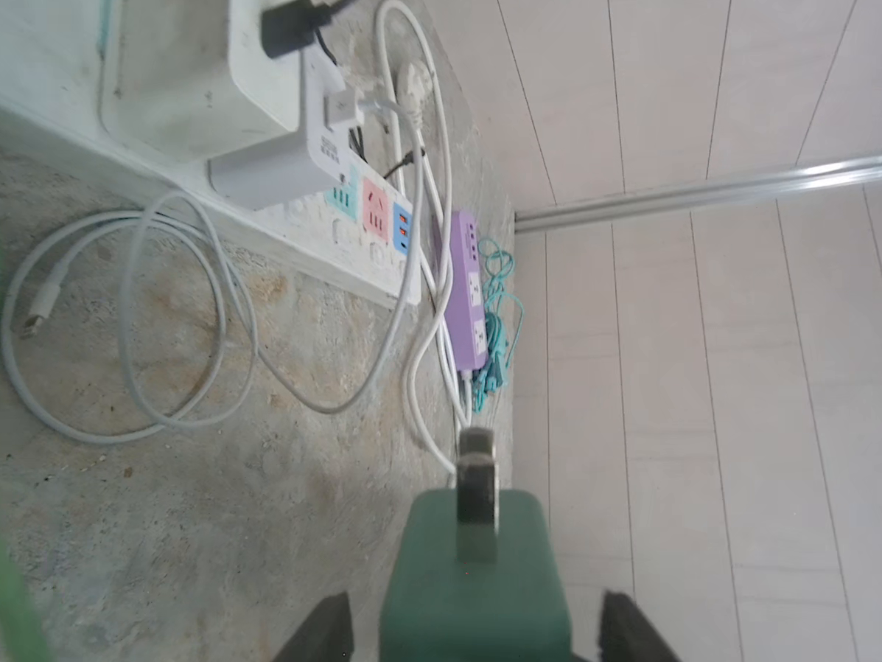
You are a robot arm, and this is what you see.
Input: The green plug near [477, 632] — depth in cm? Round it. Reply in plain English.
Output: I'd estimate 7 centimetres.
